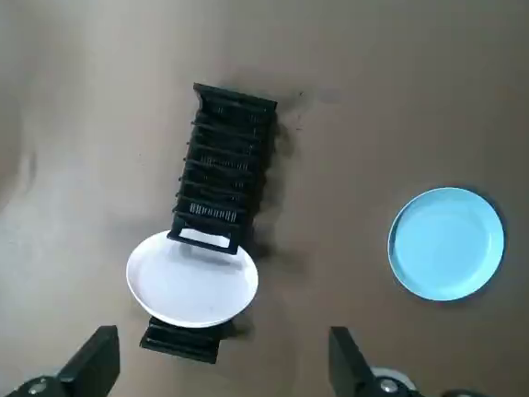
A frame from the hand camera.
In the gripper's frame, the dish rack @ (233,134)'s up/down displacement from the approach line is one hundred seventeen millimetres up.
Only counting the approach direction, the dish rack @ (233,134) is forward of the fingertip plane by four hundred two millimetres.
